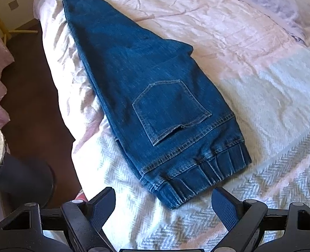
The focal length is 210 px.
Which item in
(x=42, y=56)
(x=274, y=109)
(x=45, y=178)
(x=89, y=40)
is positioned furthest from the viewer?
(x=42, y=56)

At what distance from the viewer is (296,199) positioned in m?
0.316

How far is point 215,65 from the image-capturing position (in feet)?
1.642

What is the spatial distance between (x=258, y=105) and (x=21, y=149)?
1.150 m

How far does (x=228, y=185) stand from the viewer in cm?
34.4

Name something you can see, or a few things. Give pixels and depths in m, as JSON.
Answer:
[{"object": "pale quilted bed", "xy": [263, 101], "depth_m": 0.435}]

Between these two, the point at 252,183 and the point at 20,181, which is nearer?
the point at 252,183

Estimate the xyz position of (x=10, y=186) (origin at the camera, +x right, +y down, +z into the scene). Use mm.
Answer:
(-541, 215, 637)

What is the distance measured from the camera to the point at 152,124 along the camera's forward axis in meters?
0.377

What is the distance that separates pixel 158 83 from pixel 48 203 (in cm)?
80.4

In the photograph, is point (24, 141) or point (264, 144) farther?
point (24, 141)

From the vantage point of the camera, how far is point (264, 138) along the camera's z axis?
38.5 centimetres

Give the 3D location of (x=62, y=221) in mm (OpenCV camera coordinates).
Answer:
(-38, 39, 76)

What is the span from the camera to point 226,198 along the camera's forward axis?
100 mm

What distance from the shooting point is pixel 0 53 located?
1.233 m

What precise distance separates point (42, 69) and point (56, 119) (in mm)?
499

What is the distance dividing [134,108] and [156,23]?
0.354 metres

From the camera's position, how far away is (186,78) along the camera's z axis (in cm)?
42.4
